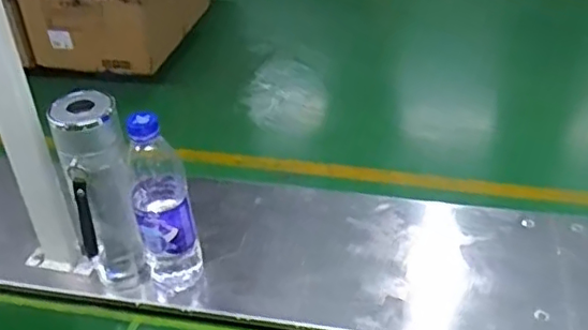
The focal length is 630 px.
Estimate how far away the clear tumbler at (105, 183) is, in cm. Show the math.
Edge pixels: (77, 89), (123, 288)
Physical span: about 23.0 cm
Apparent span = sqrt((123 - 77)^2 + (288 - 89)^2) = 204 px
Distance = focal length * physical span / apparent span = 630 * 23.0 / 204 = 71.0 cm
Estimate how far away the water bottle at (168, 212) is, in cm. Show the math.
Edge pixels: (143, 111), (180, 292)
Physical span: about 20.7 cm
Apparent span = sqrt((180 - 143)^2 + (292 - 111)^2) = 185 px
Distance = focal length * physical span / apparent span = 630 * 20.7 / 185 = 70.5 cm
